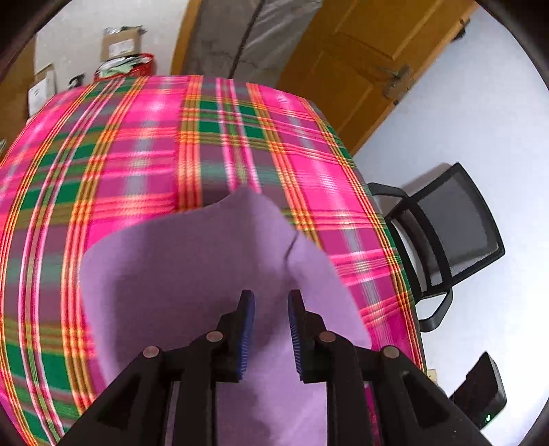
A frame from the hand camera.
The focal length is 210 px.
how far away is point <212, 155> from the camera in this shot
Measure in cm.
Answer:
26.3 centimetres.
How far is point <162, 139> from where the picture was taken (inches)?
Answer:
9.7 inches.
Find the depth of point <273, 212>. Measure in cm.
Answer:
20.3 centimetres.
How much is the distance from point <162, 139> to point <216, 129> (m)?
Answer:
0.089 metres.
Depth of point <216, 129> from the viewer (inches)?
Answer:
11.5 inches.
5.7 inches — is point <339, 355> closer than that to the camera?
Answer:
Yes.
